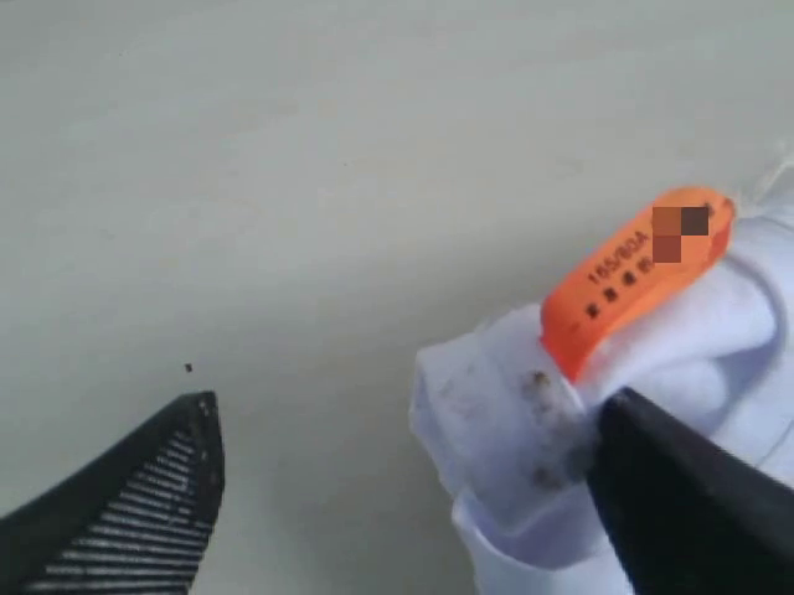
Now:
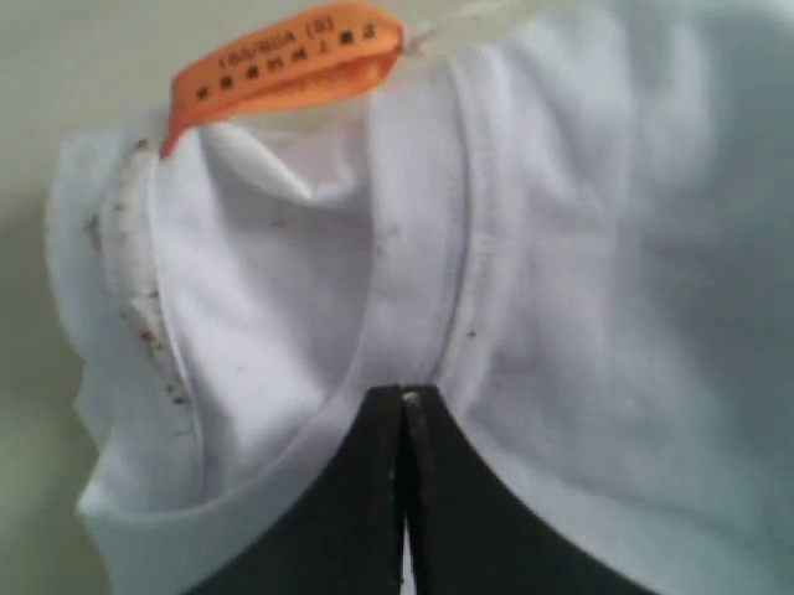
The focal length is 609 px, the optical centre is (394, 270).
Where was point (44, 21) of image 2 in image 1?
[593, 42]
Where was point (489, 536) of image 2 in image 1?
on the gripper
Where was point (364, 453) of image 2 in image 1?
on the gripper
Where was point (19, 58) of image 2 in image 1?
[571, 66]
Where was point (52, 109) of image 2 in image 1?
[593, 106]
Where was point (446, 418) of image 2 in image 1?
on the gripper
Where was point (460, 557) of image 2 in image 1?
on the gripper
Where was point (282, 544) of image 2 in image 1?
on the gripper
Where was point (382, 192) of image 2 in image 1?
out of view
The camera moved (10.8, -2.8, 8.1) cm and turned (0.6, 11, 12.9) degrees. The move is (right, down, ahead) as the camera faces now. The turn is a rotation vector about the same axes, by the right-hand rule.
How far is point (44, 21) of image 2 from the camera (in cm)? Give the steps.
In image 1: (593, 42)
Lens distortion: small
Without the rotation = (593, 42) rotated by (-0.6, -11, -12.9) degrees = (418, 33)
Parallax in x = 418 − 44 = 374 px
Pixels from centre = 418 − 394 = 24 px
Depth = (focal length × move right − pixels from centre × move ahead) / parallax = (609 × 10.8 − 24 × 8.1) / 374 = (6577.2 − 194.4) / 374 = 6382.8 / 374 = 17.1 cm
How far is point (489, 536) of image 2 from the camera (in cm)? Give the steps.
In image 1: it moves with the camera, so can't triangulate
Depth ≈ 6.8 cm
